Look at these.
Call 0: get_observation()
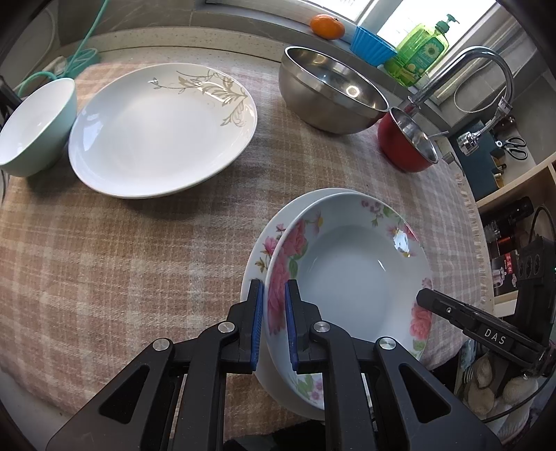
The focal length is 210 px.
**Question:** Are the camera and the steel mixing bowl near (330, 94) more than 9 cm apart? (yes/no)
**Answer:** Yes.

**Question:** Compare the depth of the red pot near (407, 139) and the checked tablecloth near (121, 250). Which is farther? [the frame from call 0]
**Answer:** red pot

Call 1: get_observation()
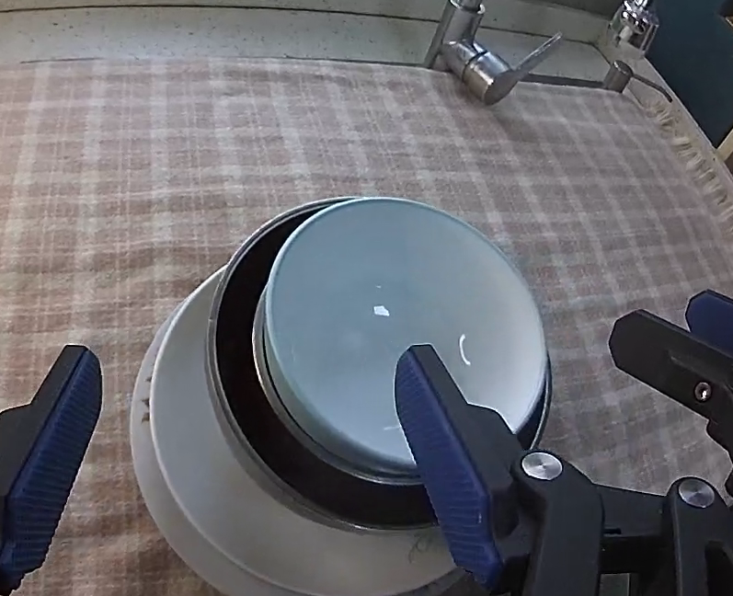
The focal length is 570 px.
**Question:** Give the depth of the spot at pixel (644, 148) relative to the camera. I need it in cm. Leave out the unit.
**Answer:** 56

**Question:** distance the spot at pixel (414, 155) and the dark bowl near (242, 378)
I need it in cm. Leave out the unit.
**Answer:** 29

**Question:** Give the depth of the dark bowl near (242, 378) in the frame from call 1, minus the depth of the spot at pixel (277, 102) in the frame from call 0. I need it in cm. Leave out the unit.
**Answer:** -5

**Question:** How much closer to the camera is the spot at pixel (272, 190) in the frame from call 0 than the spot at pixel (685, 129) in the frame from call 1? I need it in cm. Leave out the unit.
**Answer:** 43

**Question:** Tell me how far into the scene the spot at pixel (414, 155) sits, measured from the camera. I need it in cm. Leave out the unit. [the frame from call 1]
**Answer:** 43

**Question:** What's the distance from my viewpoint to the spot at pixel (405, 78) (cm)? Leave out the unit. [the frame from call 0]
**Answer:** 37

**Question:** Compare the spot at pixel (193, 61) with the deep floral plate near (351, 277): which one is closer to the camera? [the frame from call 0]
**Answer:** deep floral plate near (351, 277)

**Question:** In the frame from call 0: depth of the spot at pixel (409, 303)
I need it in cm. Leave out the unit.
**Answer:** 17

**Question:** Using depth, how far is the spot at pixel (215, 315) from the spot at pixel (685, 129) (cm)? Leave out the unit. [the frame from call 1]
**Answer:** 66

